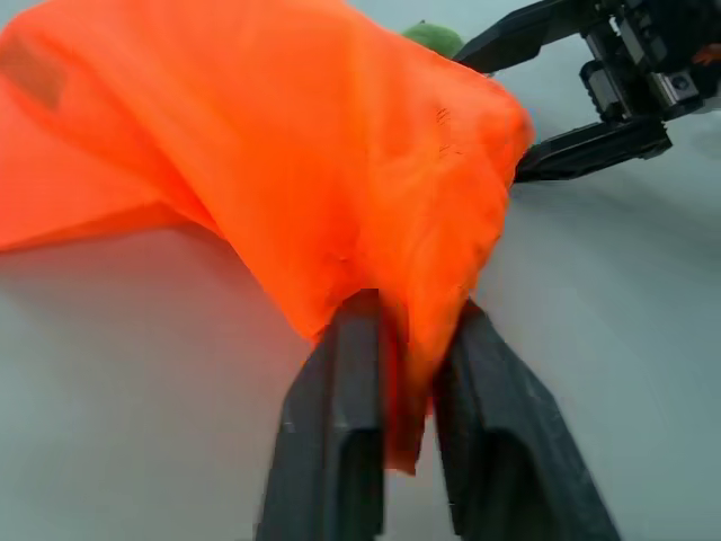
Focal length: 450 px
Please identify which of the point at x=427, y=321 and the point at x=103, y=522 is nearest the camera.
The point at x=427, y=321.

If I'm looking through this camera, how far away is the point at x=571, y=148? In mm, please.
192 mm.

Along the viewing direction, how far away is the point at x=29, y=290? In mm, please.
128 mm.

